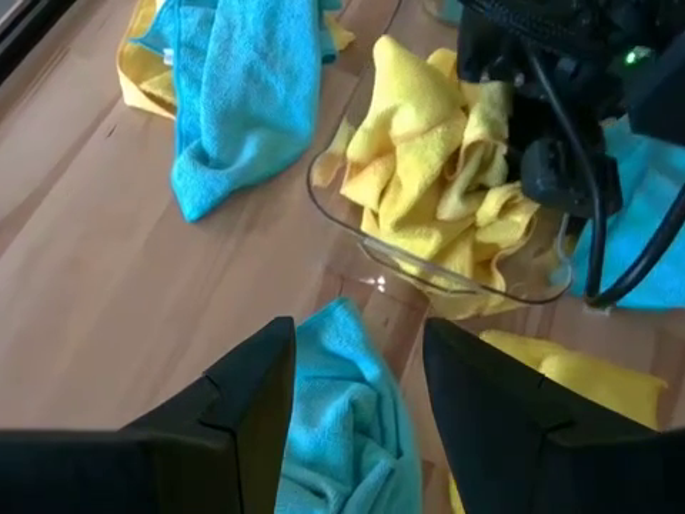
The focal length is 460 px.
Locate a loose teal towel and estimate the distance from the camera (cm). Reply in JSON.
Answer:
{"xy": [341, 416], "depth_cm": 28.9}

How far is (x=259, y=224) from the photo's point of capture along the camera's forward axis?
0.373 metres

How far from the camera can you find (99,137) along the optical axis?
0.380 metres

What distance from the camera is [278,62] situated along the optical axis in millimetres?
380

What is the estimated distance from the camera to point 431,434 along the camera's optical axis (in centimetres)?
33.5

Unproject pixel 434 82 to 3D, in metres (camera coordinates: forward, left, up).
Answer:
(0.298, -0.058, 0.112)

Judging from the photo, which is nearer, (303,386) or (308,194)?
(303,386)

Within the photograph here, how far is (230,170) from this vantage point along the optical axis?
1.167ft

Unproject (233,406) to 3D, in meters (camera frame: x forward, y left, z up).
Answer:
(0.064, 0.015, -0.021)

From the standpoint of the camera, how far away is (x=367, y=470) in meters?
0.285

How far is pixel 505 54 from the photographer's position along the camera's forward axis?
0.264 metres

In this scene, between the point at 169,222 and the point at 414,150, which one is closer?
the point at 414,150

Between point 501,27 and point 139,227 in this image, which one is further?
point 139,227

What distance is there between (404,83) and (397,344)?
187 millimetres

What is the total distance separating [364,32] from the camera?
1.503 ft

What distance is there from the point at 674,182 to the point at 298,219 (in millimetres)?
298

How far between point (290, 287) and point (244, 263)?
41 mm

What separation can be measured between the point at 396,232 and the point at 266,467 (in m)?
0.284
